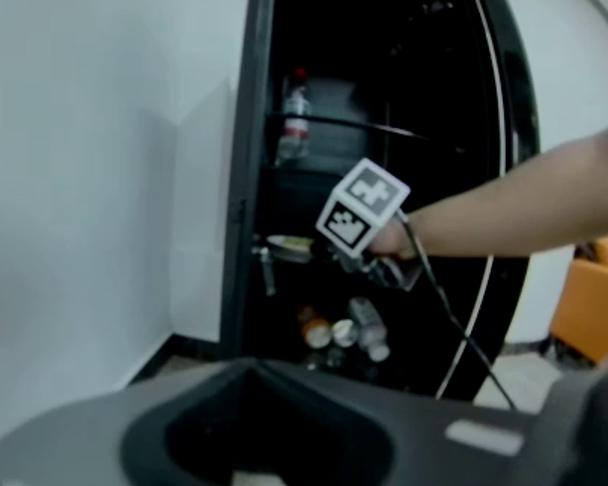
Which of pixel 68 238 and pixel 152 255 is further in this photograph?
pixel 152 255

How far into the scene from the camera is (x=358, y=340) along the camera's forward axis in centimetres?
47.5

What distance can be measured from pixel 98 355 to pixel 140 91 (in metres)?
0.57

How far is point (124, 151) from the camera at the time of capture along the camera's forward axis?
346mm

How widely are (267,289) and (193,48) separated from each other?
72.6 cm

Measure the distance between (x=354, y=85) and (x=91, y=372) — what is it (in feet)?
2.83

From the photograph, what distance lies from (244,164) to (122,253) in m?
0.35

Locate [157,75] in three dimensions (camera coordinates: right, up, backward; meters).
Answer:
(-0.336, 0.427, -0.411)

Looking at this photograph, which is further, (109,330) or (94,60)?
(109,330)

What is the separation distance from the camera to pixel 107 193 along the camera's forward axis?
1.035 feet

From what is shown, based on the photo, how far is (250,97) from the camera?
0.751ft

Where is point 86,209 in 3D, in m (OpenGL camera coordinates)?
(-0.357, 0.061, -0.267)

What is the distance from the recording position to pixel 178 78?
50.6cm

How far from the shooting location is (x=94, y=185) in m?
0.28

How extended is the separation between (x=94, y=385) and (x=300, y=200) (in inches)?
23.74

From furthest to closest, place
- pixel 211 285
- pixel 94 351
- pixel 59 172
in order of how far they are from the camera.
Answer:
1. pixel 211 285
2. pixel 94 351
3. pixel 59 172

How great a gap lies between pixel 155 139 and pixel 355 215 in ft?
1.68

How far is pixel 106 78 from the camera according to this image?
259 millimetres

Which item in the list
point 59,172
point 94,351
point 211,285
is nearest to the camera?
point 59,172

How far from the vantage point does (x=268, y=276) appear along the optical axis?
35.1 cm

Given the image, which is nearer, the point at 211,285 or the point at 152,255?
the point at 152,255

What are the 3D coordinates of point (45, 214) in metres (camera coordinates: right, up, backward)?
(-0.352, 0.045, -0.187)

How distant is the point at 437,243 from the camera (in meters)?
0.27
